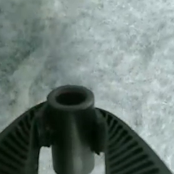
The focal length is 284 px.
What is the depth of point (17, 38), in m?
0.185
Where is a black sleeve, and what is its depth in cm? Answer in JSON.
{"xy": [70, 145], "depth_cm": 11.4}
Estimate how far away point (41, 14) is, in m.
0.190
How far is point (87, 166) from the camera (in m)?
0.122
